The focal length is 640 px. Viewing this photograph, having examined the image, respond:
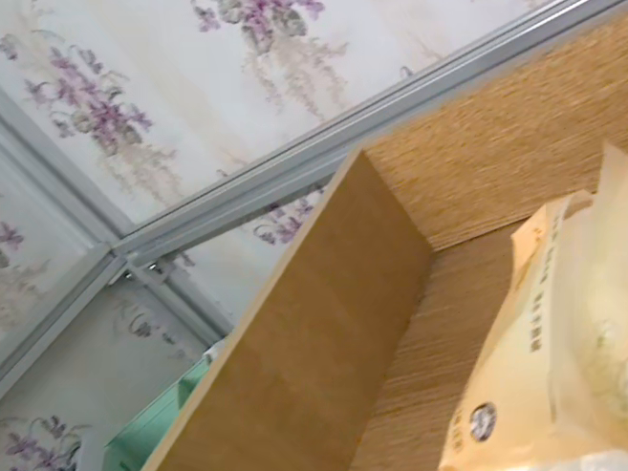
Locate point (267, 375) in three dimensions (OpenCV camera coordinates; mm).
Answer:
(-17, 57, 290)

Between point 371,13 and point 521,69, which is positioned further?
point 371,13

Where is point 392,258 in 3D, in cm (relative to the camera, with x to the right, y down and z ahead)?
(4.7, 1.2, 37.1)

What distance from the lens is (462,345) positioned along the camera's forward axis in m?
0.31

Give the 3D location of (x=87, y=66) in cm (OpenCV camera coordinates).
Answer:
(-18.8, -13.8, 65.6)

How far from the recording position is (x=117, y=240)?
0.76 m

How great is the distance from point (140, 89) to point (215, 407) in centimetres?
43.1

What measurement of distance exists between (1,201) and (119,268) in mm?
117

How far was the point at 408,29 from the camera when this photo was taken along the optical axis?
48.7 centimetres

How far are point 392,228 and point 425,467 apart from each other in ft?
0.49

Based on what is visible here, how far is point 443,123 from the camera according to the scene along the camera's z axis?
0.34m

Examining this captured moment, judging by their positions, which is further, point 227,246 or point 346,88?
point 227,246

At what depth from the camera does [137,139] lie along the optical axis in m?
0.68

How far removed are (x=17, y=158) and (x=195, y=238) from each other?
0.18m

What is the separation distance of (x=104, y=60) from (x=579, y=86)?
462mm

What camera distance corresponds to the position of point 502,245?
0.35 m

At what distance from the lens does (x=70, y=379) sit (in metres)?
0.73

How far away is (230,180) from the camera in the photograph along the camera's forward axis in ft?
2.11

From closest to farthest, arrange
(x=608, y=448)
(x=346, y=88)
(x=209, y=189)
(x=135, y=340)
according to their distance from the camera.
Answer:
(x=608, y=448) < (x=346, y=88) < (x=209, y=189) < (x=135, y=340)

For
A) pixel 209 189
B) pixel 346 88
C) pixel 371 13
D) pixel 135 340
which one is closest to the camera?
pixel 371 13

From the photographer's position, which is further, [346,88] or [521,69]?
[346,88]

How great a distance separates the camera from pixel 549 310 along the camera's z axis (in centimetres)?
18.6

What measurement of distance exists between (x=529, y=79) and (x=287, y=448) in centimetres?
19.8
